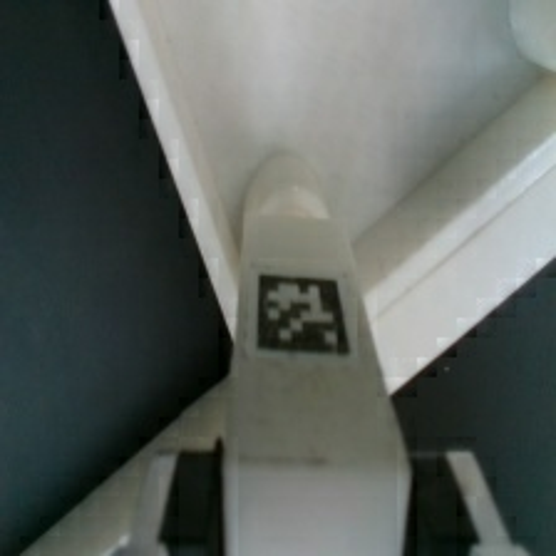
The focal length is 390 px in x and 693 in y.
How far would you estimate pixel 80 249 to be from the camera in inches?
6.01

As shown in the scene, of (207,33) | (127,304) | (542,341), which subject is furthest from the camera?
(542,341)

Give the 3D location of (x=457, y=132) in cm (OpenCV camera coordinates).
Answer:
(7.1, -3.2, 16.0)

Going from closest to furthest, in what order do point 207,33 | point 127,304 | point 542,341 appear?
point 207,33 → point 127,304 → point 542,341

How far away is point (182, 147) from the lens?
0.397ft

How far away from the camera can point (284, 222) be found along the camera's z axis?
4.05 inches

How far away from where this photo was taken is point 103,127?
0.472 feet

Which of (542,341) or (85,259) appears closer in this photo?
(85,259)

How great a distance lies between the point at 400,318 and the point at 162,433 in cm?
10.6

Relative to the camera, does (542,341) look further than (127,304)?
Yes

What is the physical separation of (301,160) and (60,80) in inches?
3.45

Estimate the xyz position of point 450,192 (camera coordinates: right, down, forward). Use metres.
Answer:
(0.064, -0.017, 0.149)

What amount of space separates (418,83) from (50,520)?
192mm

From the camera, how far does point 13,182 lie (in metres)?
0.144

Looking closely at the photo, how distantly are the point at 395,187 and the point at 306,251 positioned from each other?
0.081m

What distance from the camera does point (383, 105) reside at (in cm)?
15.4

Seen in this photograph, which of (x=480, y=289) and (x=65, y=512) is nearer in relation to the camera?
(x=480, y=289)

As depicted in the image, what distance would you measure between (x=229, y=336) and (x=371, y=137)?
7.5 centimetres

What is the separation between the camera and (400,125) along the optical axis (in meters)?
0.156

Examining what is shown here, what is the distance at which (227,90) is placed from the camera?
5.68 inches

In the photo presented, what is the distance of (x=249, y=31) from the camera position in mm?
141

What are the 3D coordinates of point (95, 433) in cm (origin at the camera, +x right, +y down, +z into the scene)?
(-8.1, 3.9, 17.2)

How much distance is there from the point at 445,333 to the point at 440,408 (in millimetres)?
53
